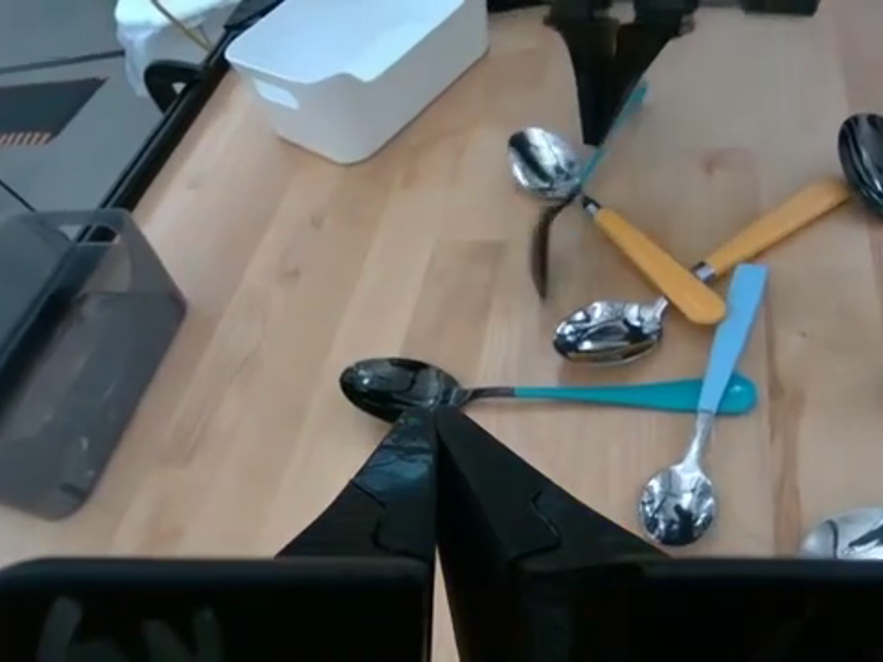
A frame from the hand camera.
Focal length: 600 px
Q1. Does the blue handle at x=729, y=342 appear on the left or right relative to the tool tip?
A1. Right

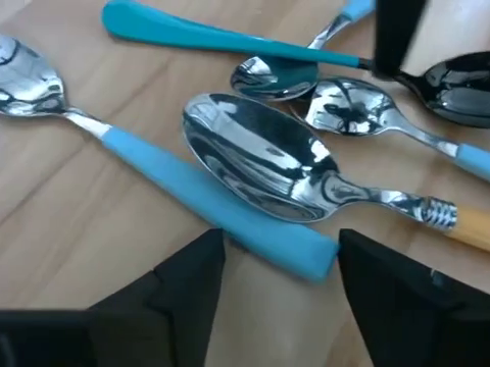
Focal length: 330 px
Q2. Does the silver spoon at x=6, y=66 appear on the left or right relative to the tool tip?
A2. Left

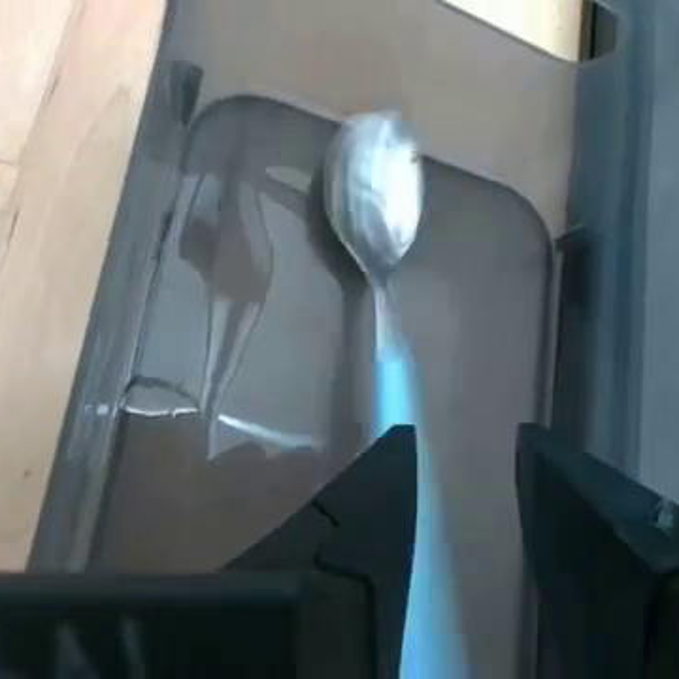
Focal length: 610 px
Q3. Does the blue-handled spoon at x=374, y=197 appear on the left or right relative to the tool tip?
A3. Left

